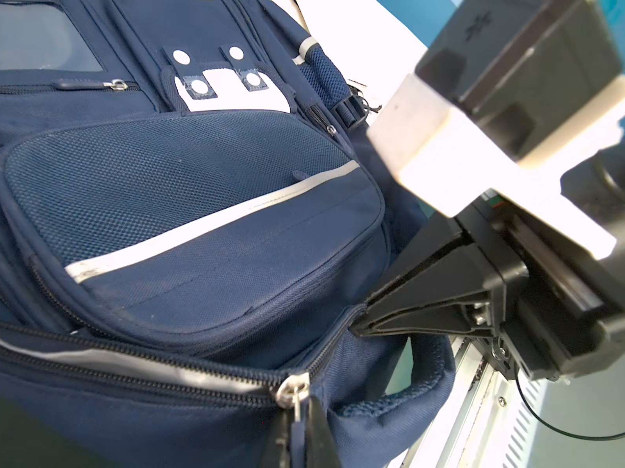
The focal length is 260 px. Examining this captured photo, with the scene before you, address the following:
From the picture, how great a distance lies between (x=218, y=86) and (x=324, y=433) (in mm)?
232

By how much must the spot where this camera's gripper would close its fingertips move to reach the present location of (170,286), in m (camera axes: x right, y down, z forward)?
(-0.053, -0.033, 0.009)

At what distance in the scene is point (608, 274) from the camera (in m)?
0.109

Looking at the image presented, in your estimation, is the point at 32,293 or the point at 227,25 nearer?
the point at 32,293

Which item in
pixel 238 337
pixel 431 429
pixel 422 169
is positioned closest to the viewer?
pixel 422 169

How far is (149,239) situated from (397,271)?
12.5 cm

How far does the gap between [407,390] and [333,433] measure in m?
0.048

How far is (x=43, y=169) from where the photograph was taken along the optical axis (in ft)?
0.359

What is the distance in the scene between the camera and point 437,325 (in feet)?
0.479

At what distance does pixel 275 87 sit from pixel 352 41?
22.5 centimetres

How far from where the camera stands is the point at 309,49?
0.959 feet

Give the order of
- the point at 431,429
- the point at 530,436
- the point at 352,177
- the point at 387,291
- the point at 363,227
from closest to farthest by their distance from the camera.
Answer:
the point at 387,291, the point at 363,227, the point at 352,177, the point at 431,429, the point at 530,436

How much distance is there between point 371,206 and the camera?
199mm

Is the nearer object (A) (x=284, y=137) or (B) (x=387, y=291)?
(B) (x=387, y=291)

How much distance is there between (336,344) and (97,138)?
151 millimetres

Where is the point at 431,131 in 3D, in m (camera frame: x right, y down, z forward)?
(0.032, -0.026, 0.074)

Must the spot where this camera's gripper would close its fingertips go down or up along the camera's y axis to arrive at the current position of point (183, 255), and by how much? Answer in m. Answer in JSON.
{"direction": "up", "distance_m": 0.044}

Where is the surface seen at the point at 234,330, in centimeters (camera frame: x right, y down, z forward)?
(-3.2, 3.7, 10.5)

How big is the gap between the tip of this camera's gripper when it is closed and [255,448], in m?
0.027

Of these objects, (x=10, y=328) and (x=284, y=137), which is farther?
(x=284, y=137)

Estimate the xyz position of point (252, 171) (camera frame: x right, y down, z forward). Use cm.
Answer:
(-3.9, -3.7, 16.5)

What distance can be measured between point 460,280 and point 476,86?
87 millimetres

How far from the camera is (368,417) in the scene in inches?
4.52

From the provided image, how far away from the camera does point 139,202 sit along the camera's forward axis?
0.388ft

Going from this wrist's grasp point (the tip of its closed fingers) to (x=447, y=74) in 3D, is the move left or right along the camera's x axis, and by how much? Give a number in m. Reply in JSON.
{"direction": "right", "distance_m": 0.042}

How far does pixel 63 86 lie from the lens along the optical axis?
0.506 ft

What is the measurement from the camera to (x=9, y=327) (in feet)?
0.260
